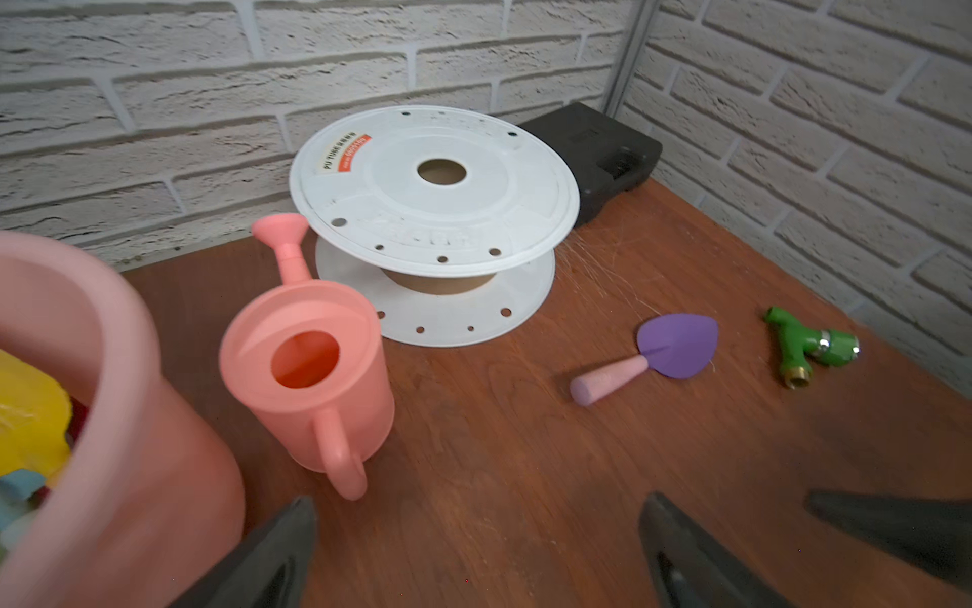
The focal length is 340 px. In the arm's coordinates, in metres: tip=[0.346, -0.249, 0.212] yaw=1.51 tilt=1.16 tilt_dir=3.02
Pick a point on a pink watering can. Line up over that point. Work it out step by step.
Pink watering can: pixel (301, 355)
Spot straight below the gripper: (443, 572)
Gap right in the picture ≈ -0.103 m
Gap up in the picture ≈ 0.101 m
Picture right, in the arm's axes = (cos(yaw), sin(yaw)) = (cos(1.51), sin(1.51)) = (0.061, 0.998)
Picture up, in the arm's axes = (-sin(yaw), cos(yaw)) = (-0.998, 0.061)
Move = gap right × picture right + gap up × picture up = -0.103 × (0.061, 0.998) + 0.101 × (-0.998, 0.061) = (-0.107, -0.097) m
New position = tip + move = (0.346, -0.249) + (-0.107, -0.097) = (0.239, -0.346) m
Distance to move = √((-0.107)² + (-0.097)²) = 0.144 m
Already lined up (within 0.02 m)? 0.144 ≥ 0.02, so no
